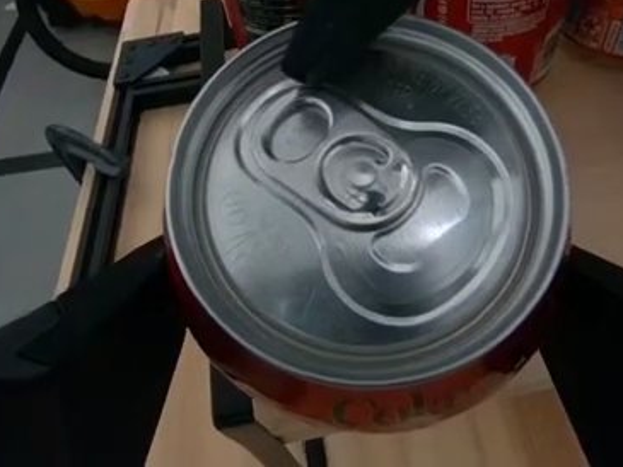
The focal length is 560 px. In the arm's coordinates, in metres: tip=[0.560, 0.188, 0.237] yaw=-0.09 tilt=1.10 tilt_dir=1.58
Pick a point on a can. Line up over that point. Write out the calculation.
Can: at (367, 201)
Going straight down, the gripper lands at: (360, 261)
Error right in the picture: about 0.005 m
Error up in the picture: about -0.008 m, after correcting for the viewing angle (in raw pixels, the point is above the landing spot)
Picture right, in the arm's axes = (cos(yaw), sin(yaw)) = (cos(-0.09), sin(-0.09)) = (0.996, -0.090)
Picture up, in the arm's axes = (-sin(yaw), cos(yaw)) = (0.090, 0.996)
Move = error right * picture right + error up * picture up = 0.005 * (0.996, -0.090) + (-0.008) * (0.090, 0.996) = (0.004, -0.008) m
Target = tip + move = (0.560, 0.188) + (0.004, -0.008) = (0.564, 0.180) m
Length of the move = sqrt(0.004^2 + (-0.008)^2) = 0.009 m
Already lined up (within 0.02 m)? 0.009 < 0.02, so yes
